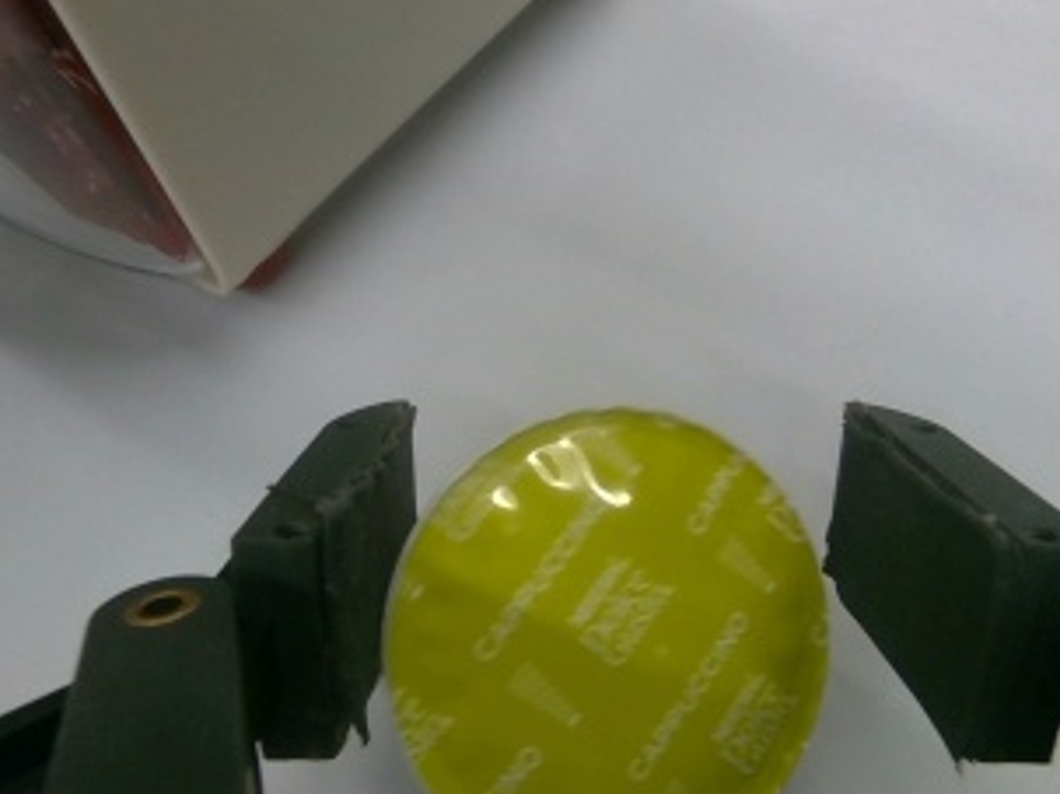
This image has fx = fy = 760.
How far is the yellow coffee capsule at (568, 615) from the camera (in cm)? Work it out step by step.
Actual size ≈ 4.4 cm
Endpoints: (390, 615), (823, 615)
Size in the image = 823 − 390 = 433 px
Distance = focal length × actual size / size in the image = 760 × 4.4 / 433 = 7.7 cm
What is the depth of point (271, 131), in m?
0.116
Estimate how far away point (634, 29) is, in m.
0.188
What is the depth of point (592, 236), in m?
0.158
